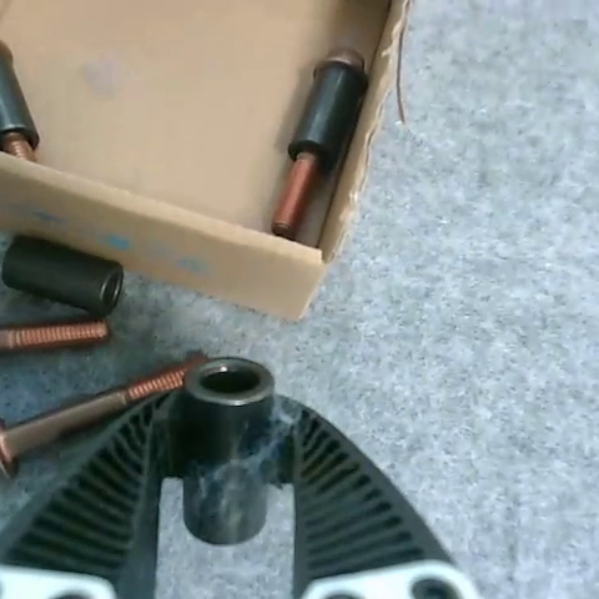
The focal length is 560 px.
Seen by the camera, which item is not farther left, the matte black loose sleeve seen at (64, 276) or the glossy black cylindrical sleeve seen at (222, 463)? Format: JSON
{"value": "the glossy black cylindrical sleeve"}
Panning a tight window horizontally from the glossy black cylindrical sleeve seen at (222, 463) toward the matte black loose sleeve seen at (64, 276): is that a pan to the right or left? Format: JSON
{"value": "left"}
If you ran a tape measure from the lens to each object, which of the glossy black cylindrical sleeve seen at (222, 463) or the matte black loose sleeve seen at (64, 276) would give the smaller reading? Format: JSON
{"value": "the glossy black cylindrical sleeve"}
